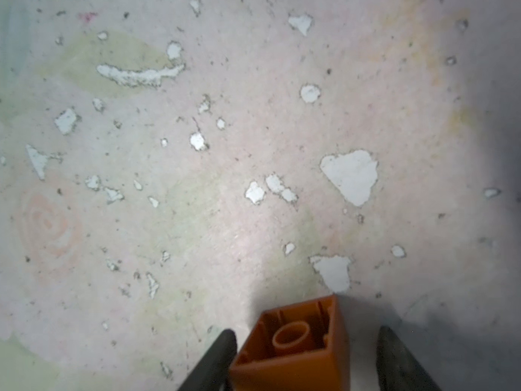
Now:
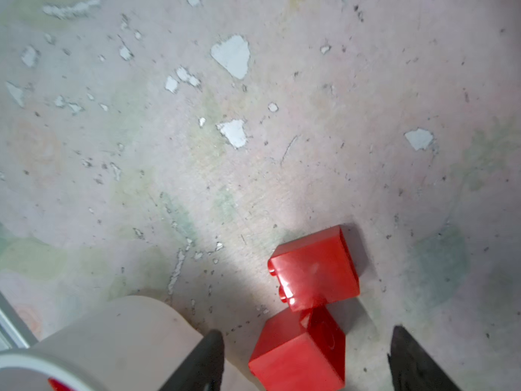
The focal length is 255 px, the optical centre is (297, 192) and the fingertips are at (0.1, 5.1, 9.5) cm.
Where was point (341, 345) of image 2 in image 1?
out of view
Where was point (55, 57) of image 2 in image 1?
[101, 128]
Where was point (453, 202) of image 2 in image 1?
out of view
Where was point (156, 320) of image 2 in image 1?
out of view
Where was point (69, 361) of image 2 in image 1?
out of view
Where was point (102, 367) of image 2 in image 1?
out of view
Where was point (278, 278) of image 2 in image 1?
out of view
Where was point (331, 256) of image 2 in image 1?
out of view
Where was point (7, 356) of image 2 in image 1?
out of view
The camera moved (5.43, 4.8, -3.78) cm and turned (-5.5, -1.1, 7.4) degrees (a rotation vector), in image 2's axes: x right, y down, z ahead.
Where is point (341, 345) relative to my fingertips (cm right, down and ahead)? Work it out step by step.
In image 1: out of view, so can't triangulate
Depth ≈ 14.1 cm
Right of the camera ≈ 2.4 cm
Down from the camera ≈ 7.9 cm
Offset = (right, down, depth) − fingertips = (2.4, 7.9, 14.1) − (0.1, 5.1, 9.5) = (2.3, 2.8, 4.6) cm
Between the fingers? no
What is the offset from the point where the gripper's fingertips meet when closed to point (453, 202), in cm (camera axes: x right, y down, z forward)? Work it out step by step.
In image 1: out of view, so can't triangulate
Depth ≈ 12.8 cm
Right of the camera = (x − centre x) × depth ÷ focal length = (453 − 297) × 12.8 ÷ 255 = 7.8 cm
Down from the camera = (y − centre y) × depth ÷ focal length = (202 − 192) × 12.8 ÷ 255 = 0.5 cm
Offset = (right, down, depth) − fingertips = (7.8, 0.5, 12.8) − (0.1, 5.1, 9.5) = (7.7, -4.6, 3.3) cm
Between the fingers? no
